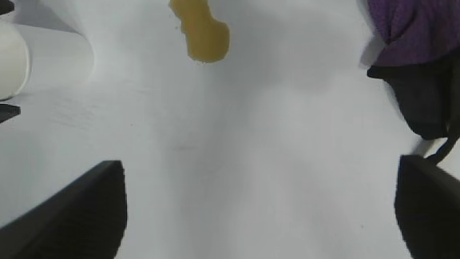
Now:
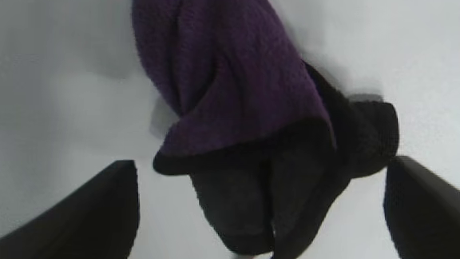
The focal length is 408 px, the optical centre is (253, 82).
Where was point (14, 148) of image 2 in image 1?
[273, 69]
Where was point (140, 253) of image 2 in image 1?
[346, 142]
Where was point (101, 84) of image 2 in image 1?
[330, 31]
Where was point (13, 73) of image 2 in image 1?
[277, 24]
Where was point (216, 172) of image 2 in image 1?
[411, 79]
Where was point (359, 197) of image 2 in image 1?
out of view
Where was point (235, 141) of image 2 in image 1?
[427, 58]
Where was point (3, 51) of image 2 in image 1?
[273, 11]
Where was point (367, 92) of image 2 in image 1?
out of view
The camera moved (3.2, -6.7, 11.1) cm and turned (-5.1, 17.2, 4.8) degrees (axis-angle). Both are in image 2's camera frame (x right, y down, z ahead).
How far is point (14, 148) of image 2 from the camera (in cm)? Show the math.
Same point in image 1: (273, 69)
Lens distortion: small
With the camera's turn undone = (273, 69) rotated by (5.1, -17.2, -4.8) degrees = (145, 35)
Parallax in x = 145 − 14 = 131 px
Pixels from centre = 145 − 253 = -108 px
Depth = (focal length × move right − pixels from centre × move ahead) / parallax = (408 × 3.2 − (-108) × 11.1) / 131 = (1305.6 − (-1198.8)) / 131 = 2504.4 / 131 = 19.1 cm
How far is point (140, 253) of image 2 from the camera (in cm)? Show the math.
Same point in image 1: (346, 142)
Lens distortion: small
With the camera's turn undone = (346, 142) rotated by (5.1, -17.2, -4.8) degrees = (225, 101)
Parallax in y = 101 − 253 = -152 px
Pixels from centre = 101 − 82 = 19 px
Depth = (focal length × move down − pixels from centre × move ahead) / parallax = (408 × (-6.7) − 19 × 11.1) / (-152) = (-2733.6 − 210.9) / (-152) = -2944.5 / (-152) = 19.4 cm
